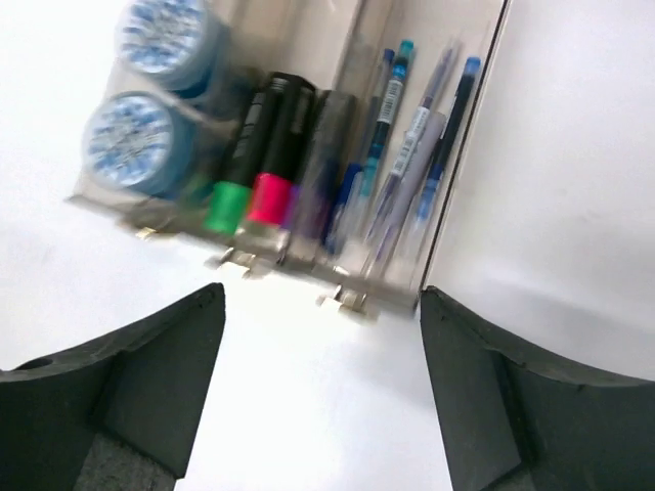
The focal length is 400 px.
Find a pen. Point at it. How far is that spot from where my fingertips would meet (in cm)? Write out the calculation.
Where the fingertips would meet: pixel (320, 294), depth ≈ 14.9 cm
Pen: pixel (448, 55), depth ≈ 27.7 cm
Forward = object depth - fingertip depth = 27.7 - 14.9 = 12.8 cm
Right of the fingertips ≈ 8.4 cm
Down from the fingertips ≈ -14.9 cm
Straight-line distance = √(forward² + right² + down²) = √(12.8² + 8.4² + (-14.9)²) = 21.4 cm
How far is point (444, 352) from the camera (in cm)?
11.4
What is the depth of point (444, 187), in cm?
27.0
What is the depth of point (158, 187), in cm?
25.5
